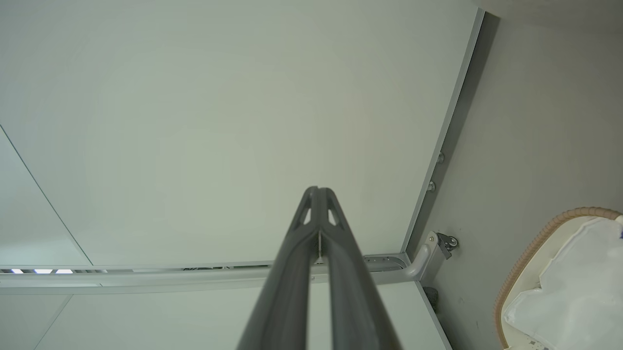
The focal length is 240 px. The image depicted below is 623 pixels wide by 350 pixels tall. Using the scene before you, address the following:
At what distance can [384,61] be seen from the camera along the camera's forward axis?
561 millimetres

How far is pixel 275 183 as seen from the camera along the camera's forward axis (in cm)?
71.6

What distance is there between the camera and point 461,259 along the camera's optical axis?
695mm

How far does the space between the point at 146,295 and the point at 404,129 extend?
0.920 m

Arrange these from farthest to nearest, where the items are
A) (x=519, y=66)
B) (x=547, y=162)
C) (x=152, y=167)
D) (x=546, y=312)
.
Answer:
(x=152, y=167), (x=519, y=66), (x=547, y=162), (x=546, y=312)

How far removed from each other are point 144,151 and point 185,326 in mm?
498

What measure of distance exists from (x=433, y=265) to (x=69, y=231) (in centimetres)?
122.8

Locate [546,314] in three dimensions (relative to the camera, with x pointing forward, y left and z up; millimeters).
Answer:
(361, -379, -226)

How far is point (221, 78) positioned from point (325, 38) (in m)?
0.256

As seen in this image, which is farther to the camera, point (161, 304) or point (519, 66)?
point (161, 304)

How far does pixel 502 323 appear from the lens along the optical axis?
389mm

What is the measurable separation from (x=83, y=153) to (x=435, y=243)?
101.7 cm

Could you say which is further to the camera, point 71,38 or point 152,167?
point 152,167

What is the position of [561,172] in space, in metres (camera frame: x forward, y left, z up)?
(0.421, -0.462, 0.003)

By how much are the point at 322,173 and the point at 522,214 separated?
480 mm

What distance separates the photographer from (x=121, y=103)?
56.2 cm

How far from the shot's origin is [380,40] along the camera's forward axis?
1.764 feet

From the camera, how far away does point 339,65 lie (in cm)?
56.0

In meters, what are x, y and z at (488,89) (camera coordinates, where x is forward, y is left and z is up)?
(0.589, -0.447, 0.213)

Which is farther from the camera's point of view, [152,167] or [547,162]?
[152,167]

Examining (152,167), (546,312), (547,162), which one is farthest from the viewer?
(152,167)

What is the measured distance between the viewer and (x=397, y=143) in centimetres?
67.7

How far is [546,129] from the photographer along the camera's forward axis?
446 millimetres
